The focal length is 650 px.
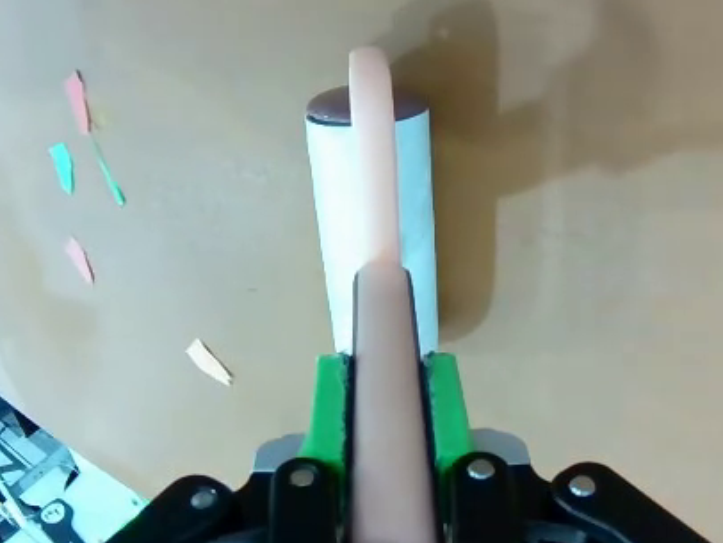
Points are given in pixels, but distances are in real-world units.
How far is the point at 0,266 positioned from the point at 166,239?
0.30m

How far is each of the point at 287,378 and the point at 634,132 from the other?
22.6 cm

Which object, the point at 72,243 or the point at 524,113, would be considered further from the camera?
the point at 72,243

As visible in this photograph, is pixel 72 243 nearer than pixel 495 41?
No

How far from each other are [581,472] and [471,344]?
0.15m

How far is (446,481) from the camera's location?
11.5 cm

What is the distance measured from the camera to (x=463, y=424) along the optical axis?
0.415ft

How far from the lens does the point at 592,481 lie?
0.349 feet

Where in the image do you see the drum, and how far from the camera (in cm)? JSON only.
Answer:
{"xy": [373, 212], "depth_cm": 17.5}

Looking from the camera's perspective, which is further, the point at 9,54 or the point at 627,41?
the point at 9,54

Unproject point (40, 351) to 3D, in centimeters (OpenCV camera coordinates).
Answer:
(-31.5, 7.9, 57.5)

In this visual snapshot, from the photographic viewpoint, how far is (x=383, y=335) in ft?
0.51

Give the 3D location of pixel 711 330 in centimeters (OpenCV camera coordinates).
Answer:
(11.7, 2.0, 19.3)

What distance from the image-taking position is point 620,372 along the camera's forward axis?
0.22m

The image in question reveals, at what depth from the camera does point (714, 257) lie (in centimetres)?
18.3

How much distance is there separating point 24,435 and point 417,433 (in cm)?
235.3

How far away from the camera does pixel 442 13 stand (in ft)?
0.66

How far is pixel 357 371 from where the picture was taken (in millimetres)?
146
